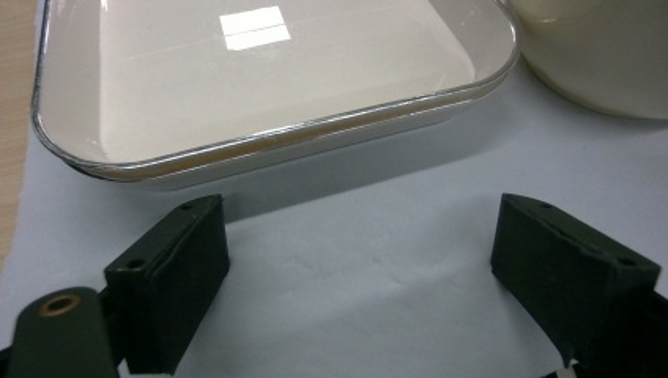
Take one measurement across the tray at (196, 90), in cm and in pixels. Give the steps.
True size ≈ 13.4 cm
Edge pixels: (35, 92), (489, 92)
Size in the image = 489 − 35 = 454 px
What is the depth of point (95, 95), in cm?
12.0
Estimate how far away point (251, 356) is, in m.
0.090
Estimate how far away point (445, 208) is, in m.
0.111
